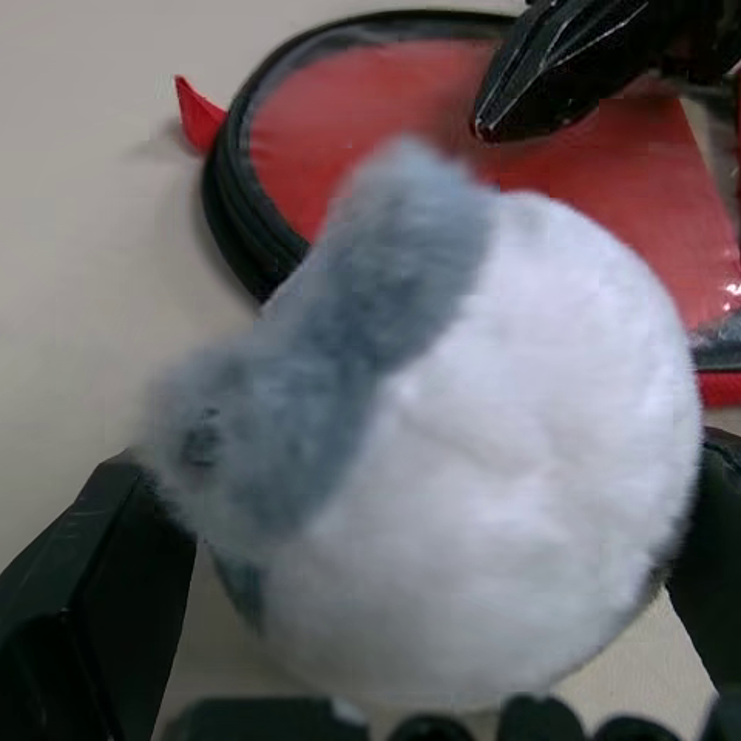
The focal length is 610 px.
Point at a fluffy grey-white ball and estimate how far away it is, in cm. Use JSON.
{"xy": [476, 448], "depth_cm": 6.1}
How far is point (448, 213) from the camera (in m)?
0.065
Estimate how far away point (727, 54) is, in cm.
17.6
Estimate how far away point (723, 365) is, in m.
0.136
